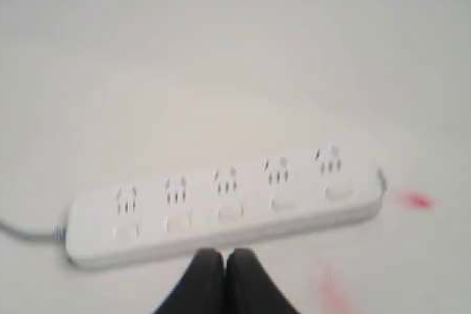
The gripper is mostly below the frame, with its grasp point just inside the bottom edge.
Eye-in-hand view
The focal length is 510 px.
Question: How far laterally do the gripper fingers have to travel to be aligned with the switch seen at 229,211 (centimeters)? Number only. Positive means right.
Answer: 1.0

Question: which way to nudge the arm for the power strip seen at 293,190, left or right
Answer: right

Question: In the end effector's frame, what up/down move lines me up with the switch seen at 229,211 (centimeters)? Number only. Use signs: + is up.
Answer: -9.5

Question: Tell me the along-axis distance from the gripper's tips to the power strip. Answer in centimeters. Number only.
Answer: 26.2

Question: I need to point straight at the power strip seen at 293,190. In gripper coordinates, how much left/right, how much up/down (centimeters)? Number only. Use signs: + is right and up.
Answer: 6.0, -8.0

